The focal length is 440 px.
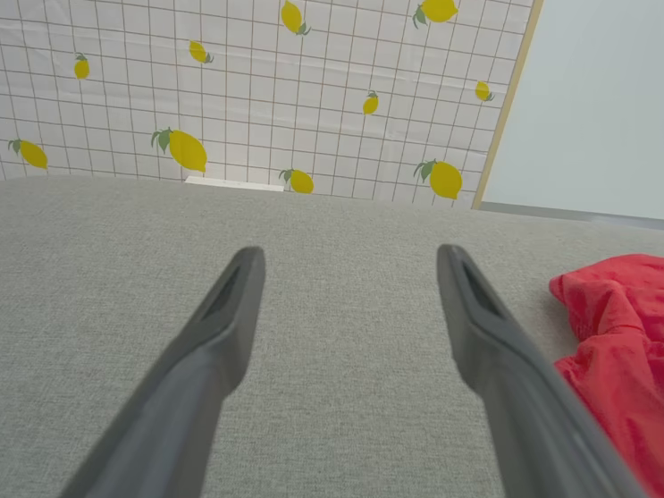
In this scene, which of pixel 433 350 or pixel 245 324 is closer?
pixel 245 324

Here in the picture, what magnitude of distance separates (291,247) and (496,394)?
311 millimetres

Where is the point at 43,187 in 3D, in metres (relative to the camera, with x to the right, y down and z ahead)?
(-0.297, -0.064, 0.441)

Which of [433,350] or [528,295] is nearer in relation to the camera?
[433,350]

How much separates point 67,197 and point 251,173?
0.586m

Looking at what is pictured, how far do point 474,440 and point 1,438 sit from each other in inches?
9.53

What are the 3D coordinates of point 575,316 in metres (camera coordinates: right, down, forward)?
(0.170, 0.047, 0.305)

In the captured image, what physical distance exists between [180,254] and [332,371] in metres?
0.163

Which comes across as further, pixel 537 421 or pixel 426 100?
pixel 426 100

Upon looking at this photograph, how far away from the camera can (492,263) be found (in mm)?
397

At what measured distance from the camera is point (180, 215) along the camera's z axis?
16.09 inches

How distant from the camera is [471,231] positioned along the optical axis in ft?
1.488

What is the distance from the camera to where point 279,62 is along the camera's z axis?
34.06 inches

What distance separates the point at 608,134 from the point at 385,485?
1.243 m

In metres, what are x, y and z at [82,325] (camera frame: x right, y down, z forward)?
(-0.158, 0.049, 0.277)

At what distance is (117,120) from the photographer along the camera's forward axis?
36.08 inches

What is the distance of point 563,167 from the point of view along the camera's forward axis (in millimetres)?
1190

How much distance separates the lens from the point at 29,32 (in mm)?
814

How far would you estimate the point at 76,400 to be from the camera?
0.764ft

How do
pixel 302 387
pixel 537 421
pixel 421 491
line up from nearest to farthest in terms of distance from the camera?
pixel 537 421 < pixel 421 491 < pixel 302 387

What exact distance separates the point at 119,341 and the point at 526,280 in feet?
1.051

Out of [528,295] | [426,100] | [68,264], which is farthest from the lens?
[426,100]

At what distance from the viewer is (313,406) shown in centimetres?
24.8
